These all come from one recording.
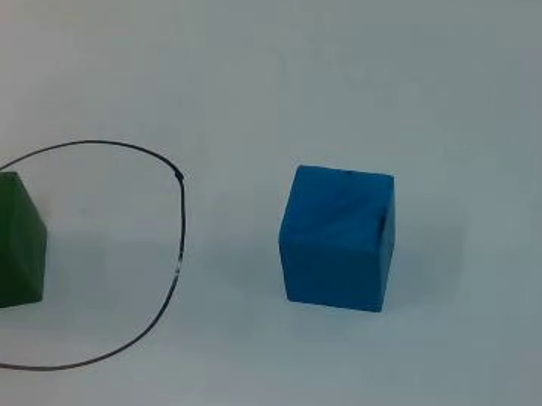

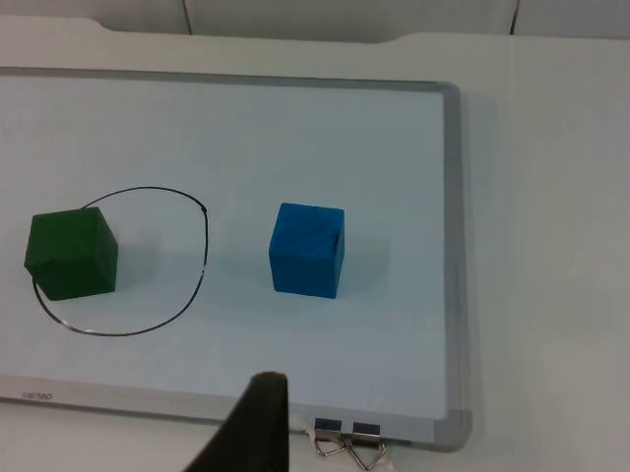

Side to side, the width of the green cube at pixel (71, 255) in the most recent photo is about 7 cm.
